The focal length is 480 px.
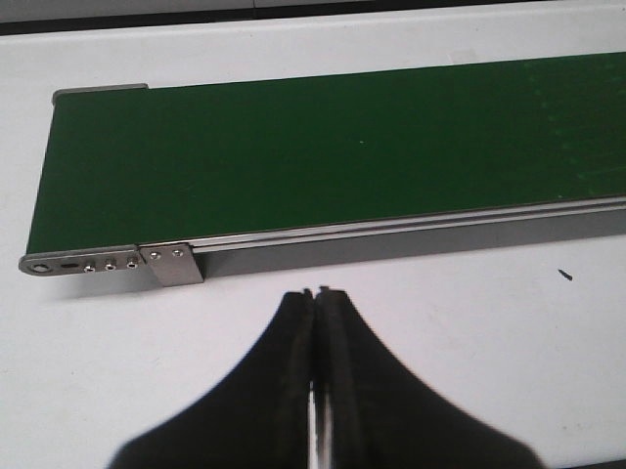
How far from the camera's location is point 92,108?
399mm

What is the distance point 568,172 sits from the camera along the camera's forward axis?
374 millimetres

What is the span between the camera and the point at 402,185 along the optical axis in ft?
1.200

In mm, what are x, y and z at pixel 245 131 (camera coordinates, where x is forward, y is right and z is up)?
(391, -56, 66)

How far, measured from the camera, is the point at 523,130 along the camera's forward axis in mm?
394

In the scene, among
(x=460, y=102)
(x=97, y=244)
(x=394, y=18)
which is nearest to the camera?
(x=97, y=244)

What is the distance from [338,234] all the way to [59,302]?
23.2cm

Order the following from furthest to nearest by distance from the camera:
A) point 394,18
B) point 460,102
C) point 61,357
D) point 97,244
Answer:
point 394,18 → point 460,102 → point 61,357 → point 97,244

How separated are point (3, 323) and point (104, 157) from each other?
152 mm

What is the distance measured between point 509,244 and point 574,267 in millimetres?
55

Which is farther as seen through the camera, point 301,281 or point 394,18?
point 394,18

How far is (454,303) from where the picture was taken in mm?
393

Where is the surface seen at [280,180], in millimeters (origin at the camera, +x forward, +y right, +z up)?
(368, -26, 25)

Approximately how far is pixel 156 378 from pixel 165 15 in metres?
0.416

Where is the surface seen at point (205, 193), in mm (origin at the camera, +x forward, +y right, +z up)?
(360, -81, 14)

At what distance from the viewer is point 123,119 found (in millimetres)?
395

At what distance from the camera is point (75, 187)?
1.185 ft

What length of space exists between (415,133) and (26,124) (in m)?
0.378

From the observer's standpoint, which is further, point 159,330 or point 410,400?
point 159,330

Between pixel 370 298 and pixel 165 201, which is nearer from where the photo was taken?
pixel 165 201

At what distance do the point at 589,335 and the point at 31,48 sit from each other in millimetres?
617

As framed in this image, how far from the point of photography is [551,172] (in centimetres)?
37.3

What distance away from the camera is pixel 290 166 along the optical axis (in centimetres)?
37.4
